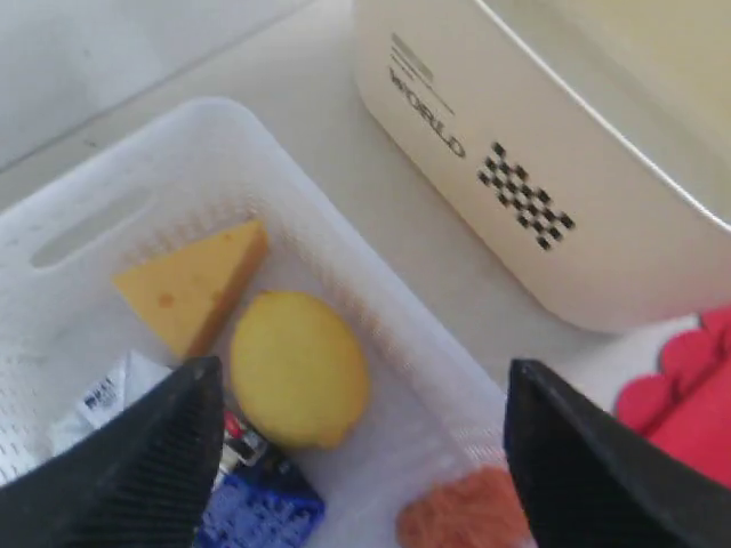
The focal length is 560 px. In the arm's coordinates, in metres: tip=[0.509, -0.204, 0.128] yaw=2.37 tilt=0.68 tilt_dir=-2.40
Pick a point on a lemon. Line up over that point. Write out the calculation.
Lemon: pixel (299, 367)
Spot straight below the gripper: (353, 413)
Error right in the picture ≈ -0.021 m
Error up in the picture ≈ 0.017 m
Picture right, in the arm's axes = (cos(yaw), sin(yaw)) = (cos(2.37), sin(2.37)) = (-0.717, 0.697)
Picture up, in the arm's axes = (-sin(yaw), cos(yaw)) = (-0.697, -0.717)
Move = error right * picture right + error up * picture up = -0.021 * (-0.717, 0.697) + 0.017 * (-0.697, -0.717) = (0.003, -0.027) m
Target = tip + move = (0.509, -0.204) + (0.003, -0.027) = (0.512, -0.231) m
Length of the move = sqrt(0.003^2 + (-0.027)^2) = 0.027 m
Already lined up (within 0.02 m)? 0.027 >= 0.02, so no
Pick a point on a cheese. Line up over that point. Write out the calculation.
Cheese: pixel (187, 291)
Spot straight below the gripper: (353, 413)
Error right in the picture ≈ -0.071 m
Error up in the picture ≈ 0.050 m
Picture right, in the arm's axes = (cos(yaw), sin(yaw)) = (cos(2.37), sin(2.37)) = (-0.717, 0.697)
Picture up, in the arm's axes = (-sin(yaw), cos(yaw)) = (-0.697, -0.717)
Move = error right * picture right + error up * picture up = -0.071 * (-0.717, 0.697) + 0.050 * (-0.697, -0.717) = (0.016, -0.085) m
Target = tip + move = (0.509, -0.204) + (0.016, -0.085) = (0.525, -0.289) m
Length of the move = sqrt(0.016^2 + (-0.085)^2) = 0.086 m
Already lined up (within 0.02 m)? 0.086 >= 0.02, so no
